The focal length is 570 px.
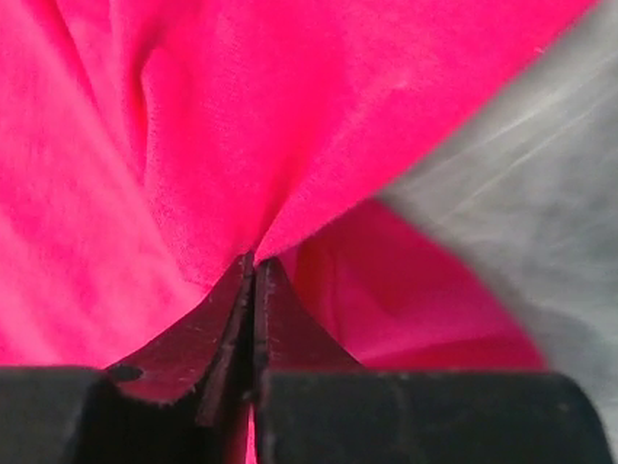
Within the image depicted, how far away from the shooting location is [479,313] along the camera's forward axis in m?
0.188

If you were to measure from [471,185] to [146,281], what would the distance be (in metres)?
0.116

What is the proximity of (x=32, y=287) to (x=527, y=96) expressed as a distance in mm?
181

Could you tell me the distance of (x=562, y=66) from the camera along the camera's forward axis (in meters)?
0.150

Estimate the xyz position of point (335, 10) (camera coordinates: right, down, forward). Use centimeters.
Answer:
(0.7, -5.9, 14.9)

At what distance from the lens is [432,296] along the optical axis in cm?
18.6

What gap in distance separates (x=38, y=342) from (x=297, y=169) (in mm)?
137

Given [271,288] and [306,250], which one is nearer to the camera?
[271,288]

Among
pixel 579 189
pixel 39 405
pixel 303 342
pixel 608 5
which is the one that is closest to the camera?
pixel 39 405

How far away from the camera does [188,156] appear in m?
0.163

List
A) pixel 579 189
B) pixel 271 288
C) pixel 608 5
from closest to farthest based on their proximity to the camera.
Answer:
pixel 271 288, pixel 608 5, pixel 579 189

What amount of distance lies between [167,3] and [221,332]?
99 millimetres

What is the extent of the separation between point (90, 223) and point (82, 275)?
0.022 meters

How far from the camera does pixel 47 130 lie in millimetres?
179

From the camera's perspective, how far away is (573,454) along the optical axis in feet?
0.107

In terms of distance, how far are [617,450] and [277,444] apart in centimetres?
22.3

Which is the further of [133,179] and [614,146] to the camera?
[133,179]

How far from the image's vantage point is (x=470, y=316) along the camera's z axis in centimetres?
18.8

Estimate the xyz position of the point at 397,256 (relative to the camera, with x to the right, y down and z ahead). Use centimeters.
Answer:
(2.8, 0.8, 18.2)

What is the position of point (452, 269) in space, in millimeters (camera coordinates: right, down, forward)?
(45, 12, 183)

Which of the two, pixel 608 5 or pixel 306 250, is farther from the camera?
pixel 306 250

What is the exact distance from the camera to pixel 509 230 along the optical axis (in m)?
0.176

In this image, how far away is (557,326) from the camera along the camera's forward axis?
19.1 centimetres
